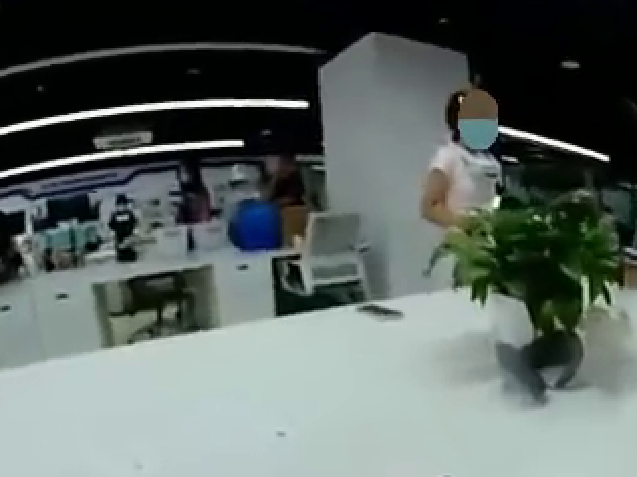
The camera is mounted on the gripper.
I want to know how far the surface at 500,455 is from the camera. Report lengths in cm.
44.0 centimetres
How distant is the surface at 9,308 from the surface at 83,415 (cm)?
195.9 centimetres
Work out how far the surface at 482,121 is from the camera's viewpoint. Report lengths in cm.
156.2 centimetres
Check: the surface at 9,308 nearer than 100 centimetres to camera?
no
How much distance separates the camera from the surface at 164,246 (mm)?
3102 millimetres
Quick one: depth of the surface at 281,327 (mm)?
1059 millimetres
